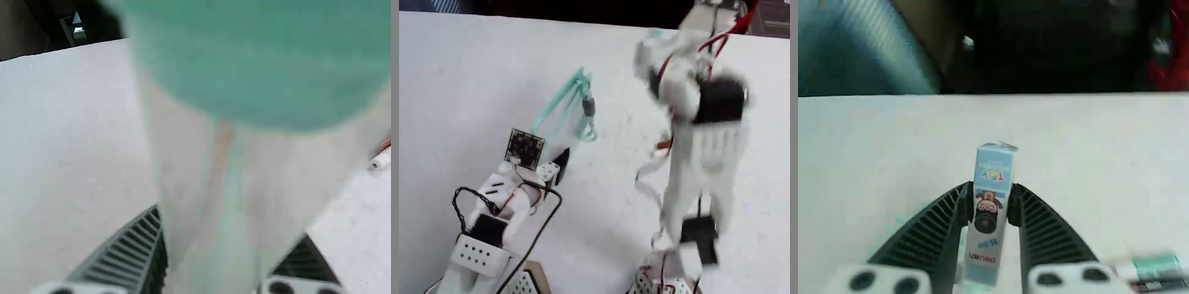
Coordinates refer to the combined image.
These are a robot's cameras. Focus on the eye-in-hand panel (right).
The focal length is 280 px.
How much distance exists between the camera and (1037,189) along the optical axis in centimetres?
38.5

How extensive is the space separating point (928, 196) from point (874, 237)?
95 millimetres

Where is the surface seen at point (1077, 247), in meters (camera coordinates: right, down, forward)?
(0.028, 0.034, 0.090)

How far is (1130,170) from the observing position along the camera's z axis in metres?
0.37

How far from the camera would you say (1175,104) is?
15.74 inches

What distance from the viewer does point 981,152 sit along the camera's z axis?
13.0 cm

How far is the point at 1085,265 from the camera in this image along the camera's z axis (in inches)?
3.11

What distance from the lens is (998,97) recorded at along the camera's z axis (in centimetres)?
47.3

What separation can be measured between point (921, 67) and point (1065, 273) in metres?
1.09

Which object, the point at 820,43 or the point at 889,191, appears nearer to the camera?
the point at 889,191

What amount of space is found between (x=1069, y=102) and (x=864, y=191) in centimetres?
35.7

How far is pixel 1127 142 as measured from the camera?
38.9 cm

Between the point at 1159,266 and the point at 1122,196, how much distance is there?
0.285 feet

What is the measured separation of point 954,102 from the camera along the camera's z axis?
1.612 feet

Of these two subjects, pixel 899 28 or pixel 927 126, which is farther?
pixel 899 28

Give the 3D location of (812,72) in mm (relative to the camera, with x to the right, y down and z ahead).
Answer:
(-478, -189, 747)

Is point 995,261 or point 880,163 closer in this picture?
point 995,261
